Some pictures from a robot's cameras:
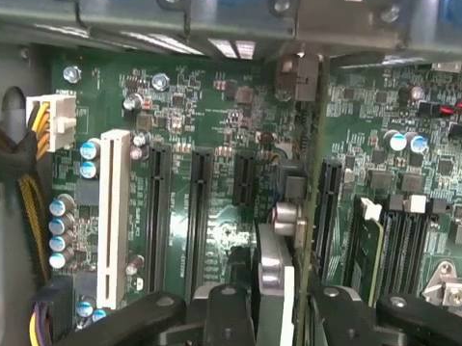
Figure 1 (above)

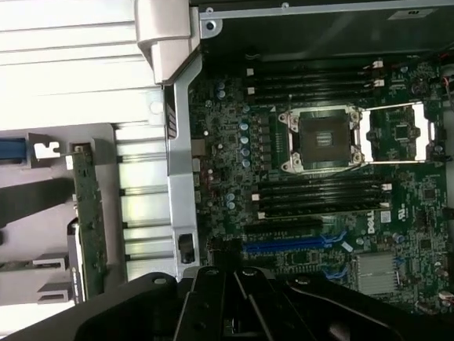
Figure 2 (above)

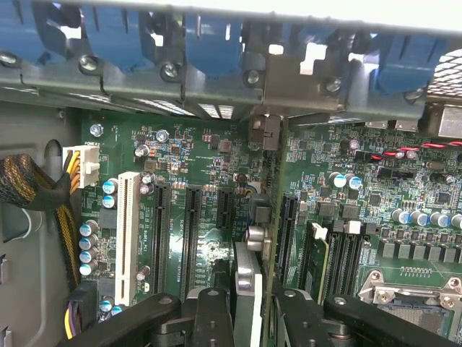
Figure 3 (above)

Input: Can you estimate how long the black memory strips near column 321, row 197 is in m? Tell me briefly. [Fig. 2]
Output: Best guess, 0.156 m.
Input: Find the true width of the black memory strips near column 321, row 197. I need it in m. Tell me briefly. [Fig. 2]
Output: I'd estimate 0.039 m.
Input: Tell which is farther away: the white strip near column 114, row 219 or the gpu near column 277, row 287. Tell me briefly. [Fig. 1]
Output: The white strip lies farther out.
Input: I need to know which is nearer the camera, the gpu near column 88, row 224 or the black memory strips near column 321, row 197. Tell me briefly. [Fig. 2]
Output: Should be the gpu.
